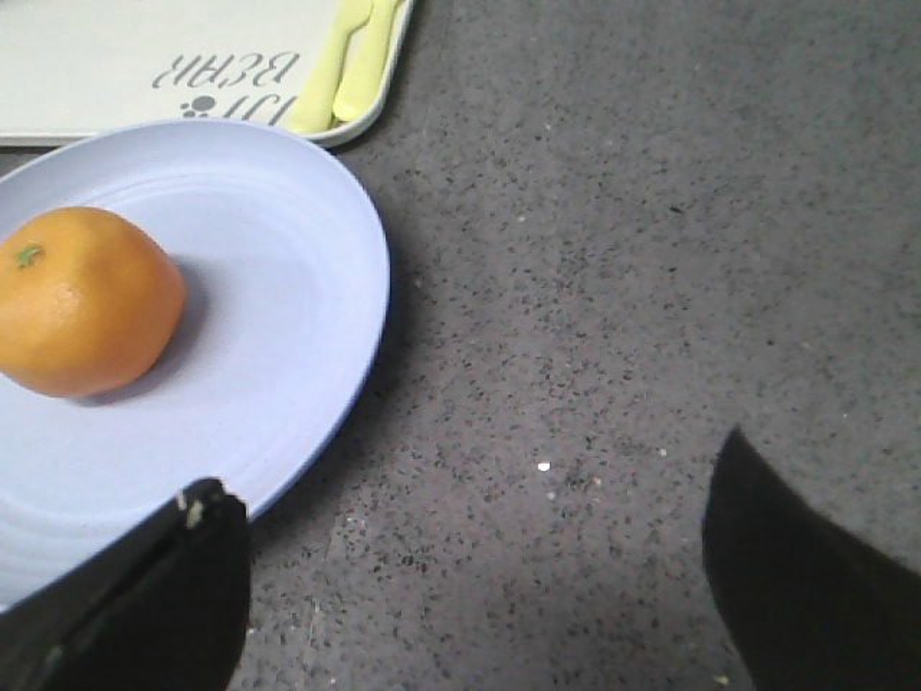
**how far do I still have to push forward to be even with the orange
(Unit: mm) Roughly is fine.**
Around 143 mm forward.

**How far should the hand move laterally to line up with the orange (mm)? Roughly is fine.**
Just about 134 mm left.

